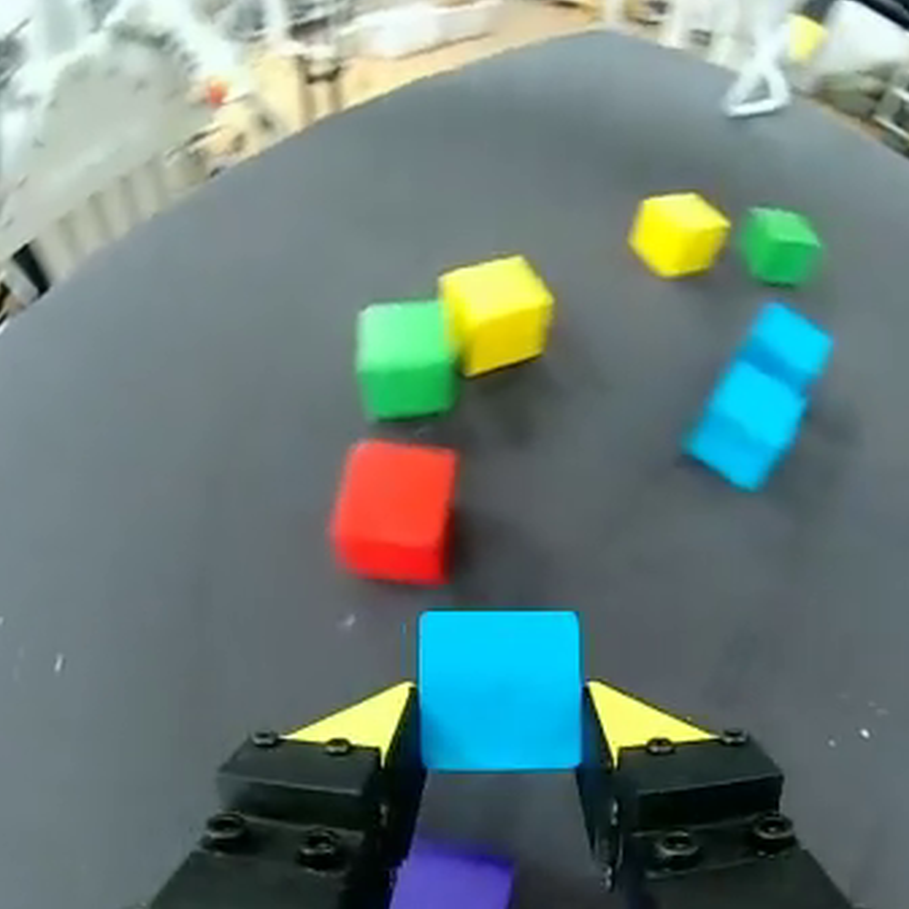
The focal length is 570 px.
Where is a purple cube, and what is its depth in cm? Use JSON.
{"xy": [445, 907], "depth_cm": 10.3}
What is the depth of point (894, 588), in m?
0.188
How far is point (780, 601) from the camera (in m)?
0.182
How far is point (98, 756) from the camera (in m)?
0.131
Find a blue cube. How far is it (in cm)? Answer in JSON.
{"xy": [501, 688], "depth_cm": 9.8}
